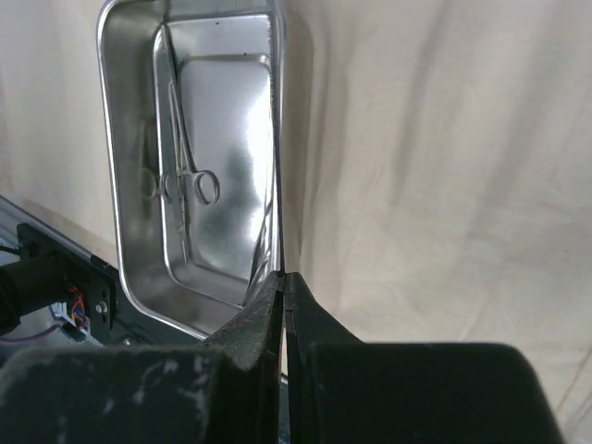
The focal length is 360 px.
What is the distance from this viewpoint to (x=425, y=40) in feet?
0.617

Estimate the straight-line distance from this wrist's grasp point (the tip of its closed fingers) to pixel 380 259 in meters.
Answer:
0.102

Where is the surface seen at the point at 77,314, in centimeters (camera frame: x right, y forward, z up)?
(-27.6, 45.4, -11.2)

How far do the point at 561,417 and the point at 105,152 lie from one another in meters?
0.407

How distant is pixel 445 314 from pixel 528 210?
0.253 feet

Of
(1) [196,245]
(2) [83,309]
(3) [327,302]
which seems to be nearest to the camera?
(3) [327,302]

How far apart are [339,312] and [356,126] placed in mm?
129

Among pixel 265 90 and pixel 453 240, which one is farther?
pixel 265 90

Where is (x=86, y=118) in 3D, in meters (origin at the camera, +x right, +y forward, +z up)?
(-0.204, 0.350, 0.104)

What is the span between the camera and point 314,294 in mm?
267

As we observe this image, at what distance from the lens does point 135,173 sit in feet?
0.995

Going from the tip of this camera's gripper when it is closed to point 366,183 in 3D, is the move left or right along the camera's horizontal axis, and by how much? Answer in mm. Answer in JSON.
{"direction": "right", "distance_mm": 48}

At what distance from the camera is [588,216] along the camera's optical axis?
17.2 cm

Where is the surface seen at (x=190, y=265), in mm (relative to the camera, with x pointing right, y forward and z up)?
(-97, 331, -37)

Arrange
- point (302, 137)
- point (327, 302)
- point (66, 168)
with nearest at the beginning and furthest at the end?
point (302, 137)
point (327, 302)
point (66, 168)

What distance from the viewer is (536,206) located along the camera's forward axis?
0.182 meters

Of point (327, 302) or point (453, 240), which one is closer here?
point (453, 240)

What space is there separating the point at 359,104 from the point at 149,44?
179 millimetres

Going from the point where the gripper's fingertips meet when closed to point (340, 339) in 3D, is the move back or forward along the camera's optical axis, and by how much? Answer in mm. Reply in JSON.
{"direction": "back", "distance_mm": 72}

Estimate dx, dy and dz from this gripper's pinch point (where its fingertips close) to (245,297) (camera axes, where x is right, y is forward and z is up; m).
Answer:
(-0.038, 0.155, -0.040)

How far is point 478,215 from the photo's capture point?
19.7 centimetres

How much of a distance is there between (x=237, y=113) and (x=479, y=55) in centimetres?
15.7

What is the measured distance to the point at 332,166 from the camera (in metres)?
0.233

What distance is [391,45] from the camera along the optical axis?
197 mm

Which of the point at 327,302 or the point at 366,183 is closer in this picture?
the point at 366,183

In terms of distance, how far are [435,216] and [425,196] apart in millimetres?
13

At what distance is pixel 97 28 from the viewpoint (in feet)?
0.822
